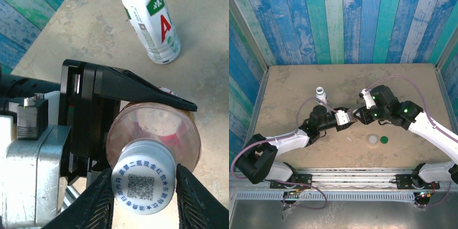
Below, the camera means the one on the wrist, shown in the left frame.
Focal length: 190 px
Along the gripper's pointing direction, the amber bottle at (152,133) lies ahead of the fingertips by 3.1 centimetres.
